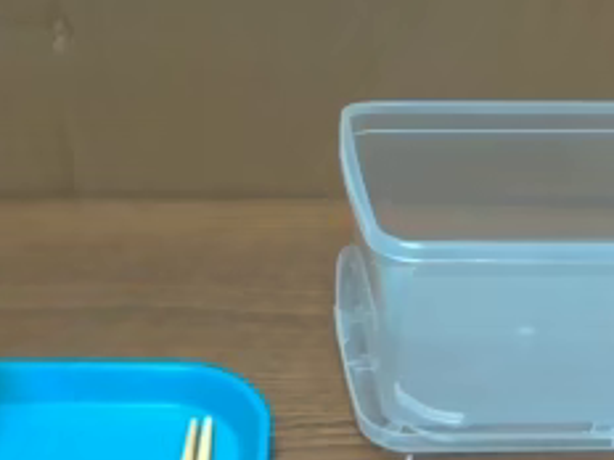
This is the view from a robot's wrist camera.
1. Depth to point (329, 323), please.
19.2 inches.
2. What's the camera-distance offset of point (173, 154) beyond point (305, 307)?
4.9 inches.
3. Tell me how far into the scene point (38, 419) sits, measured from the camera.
15.8 inches.
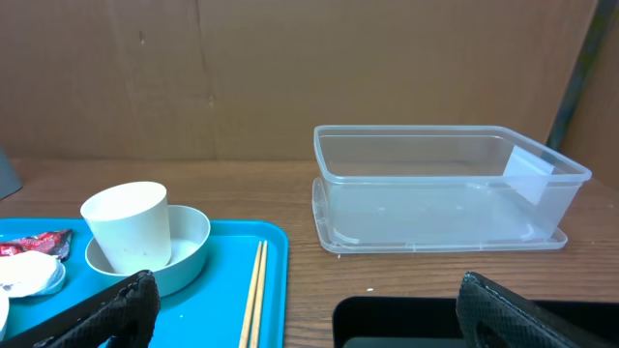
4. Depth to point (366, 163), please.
20.3 inches.
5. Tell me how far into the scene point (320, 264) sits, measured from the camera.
14.6 inches.
